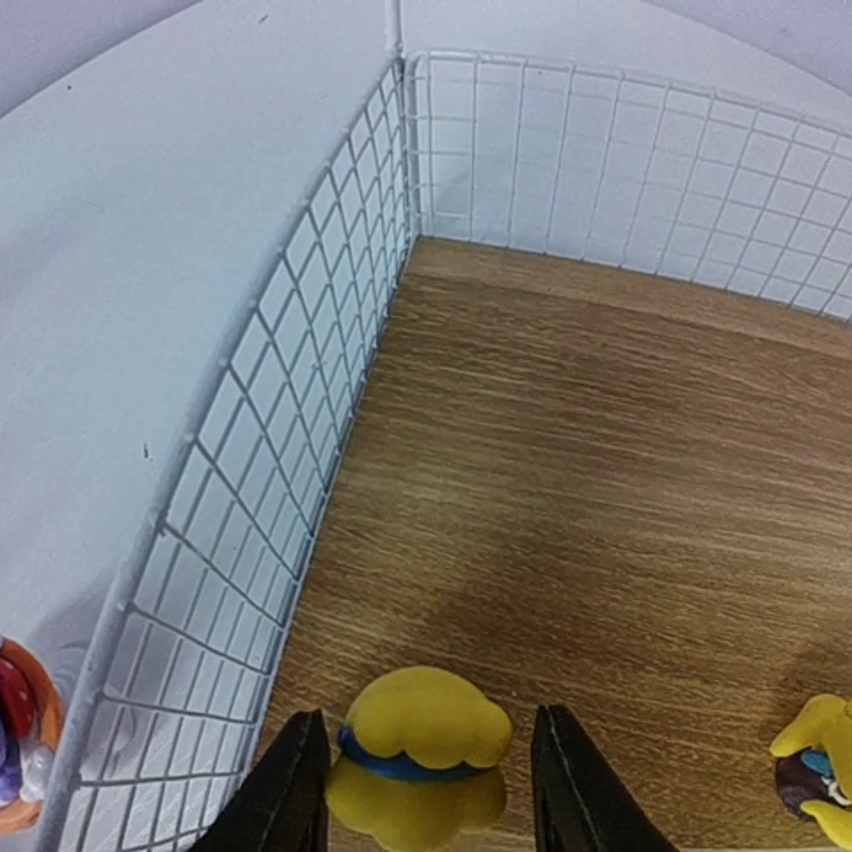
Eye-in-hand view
Depth reading at the yellow toy at [416, 780]? I need it in inches. Just the number. Answer: 3.2
